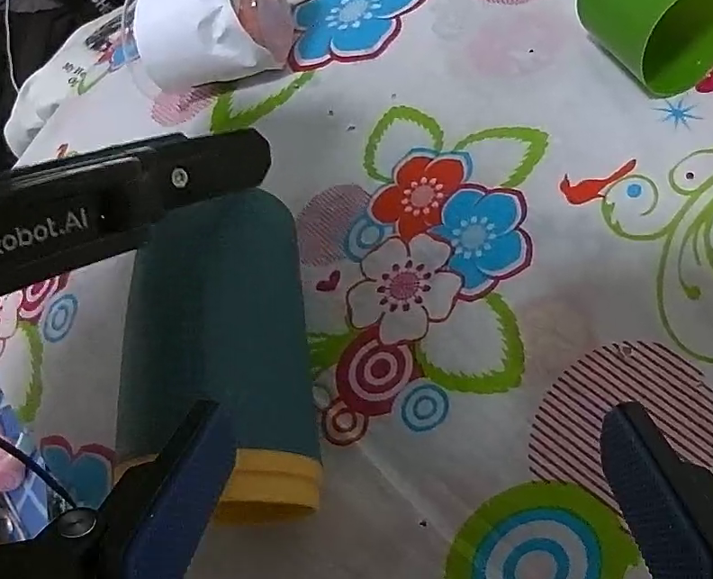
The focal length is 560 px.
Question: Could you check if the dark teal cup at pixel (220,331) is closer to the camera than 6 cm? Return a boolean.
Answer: false

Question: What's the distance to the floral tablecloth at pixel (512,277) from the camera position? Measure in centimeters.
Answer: 19 cm

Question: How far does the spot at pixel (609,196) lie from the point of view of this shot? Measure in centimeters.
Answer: 19 cm

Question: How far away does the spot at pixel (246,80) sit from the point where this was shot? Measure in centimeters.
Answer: 30 cm

